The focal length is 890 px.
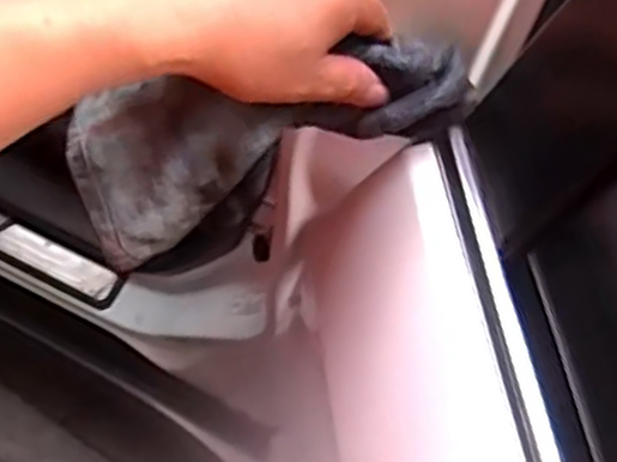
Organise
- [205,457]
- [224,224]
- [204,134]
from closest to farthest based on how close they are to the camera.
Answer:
1. [204,134]
2. [224,224]
3. [205,457]

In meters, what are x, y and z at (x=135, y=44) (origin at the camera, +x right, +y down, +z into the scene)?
(-0.079, -0.085, 0.395)

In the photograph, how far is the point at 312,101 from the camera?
44.9 centimetres

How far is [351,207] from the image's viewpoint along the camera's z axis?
1.824 ft

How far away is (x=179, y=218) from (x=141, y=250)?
0.097 feet

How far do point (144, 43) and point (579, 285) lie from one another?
227mm

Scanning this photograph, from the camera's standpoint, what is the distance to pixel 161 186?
1.545 feet

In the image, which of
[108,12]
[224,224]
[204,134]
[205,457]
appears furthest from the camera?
[205,457]

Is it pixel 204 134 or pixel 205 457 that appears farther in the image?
pixel 205 457

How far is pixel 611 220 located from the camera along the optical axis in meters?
0.37

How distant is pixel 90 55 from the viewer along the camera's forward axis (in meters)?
0.39

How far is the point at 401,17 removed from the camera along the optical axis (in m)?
0.50

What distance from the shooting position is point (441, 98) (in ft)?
1.54

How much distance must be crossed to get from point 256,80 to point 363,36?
0.249 ft

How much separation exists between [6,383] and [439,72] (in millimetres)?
1279

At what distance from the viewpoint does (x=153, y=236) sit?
49.0 cm

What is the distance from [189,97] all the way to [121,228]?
0.09 m

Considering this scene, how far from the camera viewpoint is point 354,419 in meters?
0.79

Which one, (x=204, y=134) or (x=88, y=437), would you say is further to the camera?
(x=88, y=437)

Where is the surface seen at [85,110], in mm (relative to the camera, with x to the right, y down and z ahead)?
(-125, -68, 488)

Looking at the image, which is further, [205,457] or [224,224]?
[205,457]

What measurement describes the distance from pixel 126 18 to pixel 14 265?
0.95m

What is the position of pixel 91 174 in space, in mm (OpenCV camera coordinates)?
(-121, -32, 484)
